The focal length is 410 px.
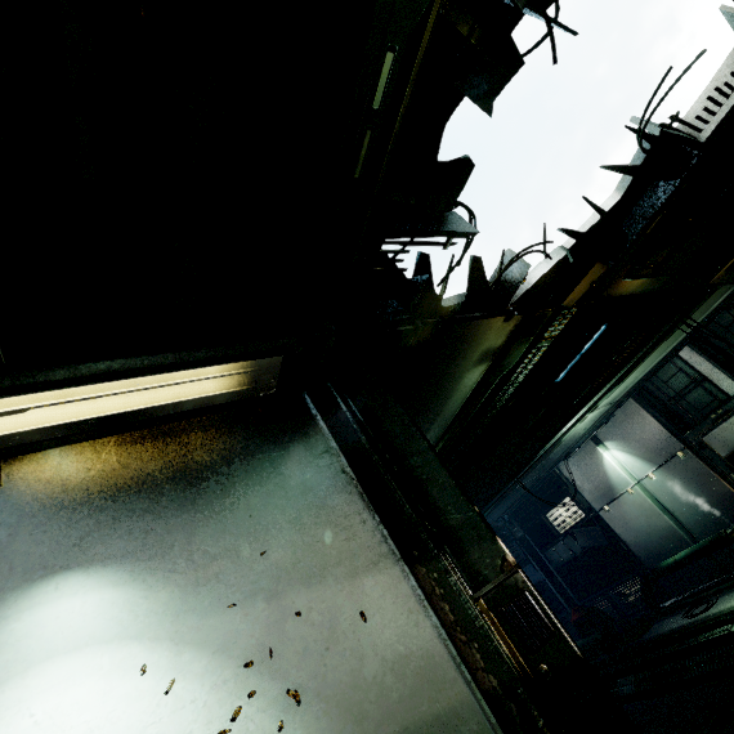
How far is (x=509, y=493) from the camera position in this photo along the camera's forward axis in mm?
11743

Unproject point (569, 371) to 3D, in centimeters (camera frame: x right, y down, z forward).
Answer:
(394, 10, 784)

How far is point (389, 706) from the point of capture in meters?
1.26

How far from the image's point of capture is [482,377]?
15.1 feet

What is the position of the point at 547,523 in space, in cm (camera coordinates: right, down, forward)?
(613, 530, 1362)

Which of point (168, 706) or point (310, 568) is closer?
point (168, 706)

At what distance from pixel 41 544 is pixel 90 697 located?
0.48m

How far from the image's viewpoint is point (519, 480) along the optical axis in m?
10.6

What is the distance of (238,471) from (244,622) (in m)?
0.55

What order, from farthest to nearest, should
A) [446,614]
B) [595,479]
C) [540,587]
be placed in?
[540,587] > [595,479] > [446,614]

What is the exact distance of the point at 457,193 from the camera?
8.00ft

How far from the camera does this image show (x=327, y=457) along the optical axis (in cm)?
186

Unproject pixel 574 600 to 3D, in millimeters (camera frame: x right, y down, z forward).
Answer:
(6735, 7569, 12965)

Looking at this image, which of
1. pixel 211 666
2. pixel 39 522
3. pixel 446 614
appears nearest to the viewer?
pixel 211 666

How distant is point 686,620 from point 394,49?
12149 millimetres

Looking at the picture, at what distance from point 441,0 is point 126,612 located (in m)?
2.39

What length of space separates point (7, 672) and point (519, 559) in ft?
51.4

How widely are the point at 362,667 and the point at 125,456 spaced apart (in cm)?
113

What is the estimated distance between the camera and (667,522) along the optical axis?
10.5 metres

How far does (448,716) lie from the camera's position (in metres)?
1.29

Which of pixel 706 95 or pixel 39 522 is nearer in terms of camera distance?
pixel 39 522

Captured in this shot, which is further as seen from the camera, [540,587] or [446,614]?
[540,587]

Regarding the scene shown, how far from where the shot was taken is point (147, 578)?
4.36 ft
